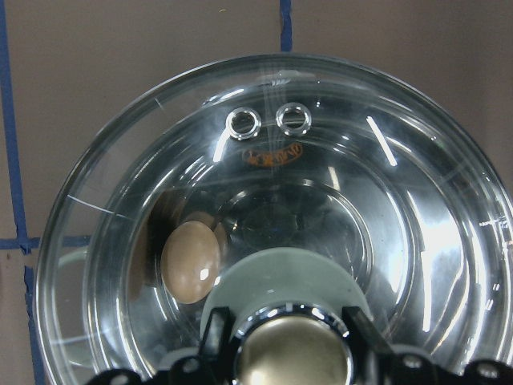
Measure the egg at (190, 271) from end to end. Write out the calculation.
Real size ≈ 5.7 cm
Opposite edges: (190, 221), (190, 302)
Size in pixels = 302 - 221 = 81 px
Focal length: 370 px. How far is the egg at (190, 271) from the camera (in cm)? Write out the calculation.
Distance from the camera = focal length · real size / size in pixels = 370 · 5.7 / 81 = 26.0 cm
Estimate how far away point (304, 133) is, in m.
0.238
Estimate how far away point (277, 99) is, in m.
0.210
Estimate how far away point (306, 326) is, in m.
0.128
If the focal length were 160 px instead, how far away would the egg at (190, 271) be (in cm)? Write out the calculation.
Distance from the camera = focal length · real size / size in pixels = 160 · 5.7 / 81 = 11.3 cm
